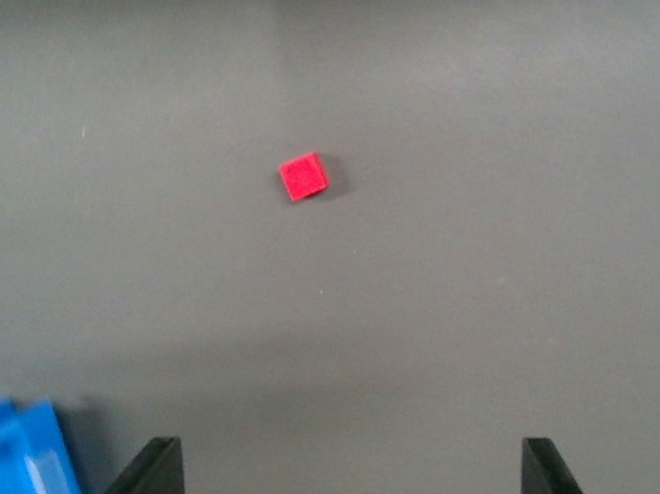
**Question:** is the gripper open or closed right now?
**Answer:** open

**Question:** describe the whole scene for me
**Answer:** A small red cube sits on a plain grey surface, above the middle of the frame. Part of a blue plastic-looking object is visible in the bottom left corner. Two dark gripper fingers poke in at the bottom edge, spread well apart.

**Question:** What's the depth of the red cube at (303, 176) in this frame, in cm?
**Answer:** 58.5

**Question:** Where along the depth axis is the surface at (441, 291), counting from the camera, in cm?
**Answer:** 60.0

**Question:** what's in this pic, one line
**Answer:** A wrist-camera view of a grey surface with a small red cube, a partly visible blue object and two dark gripper fingertips.

**Question:** I'm checking: the surface at (194, 278) further than 80 centimeters from the camera?
**Answer:** Nope

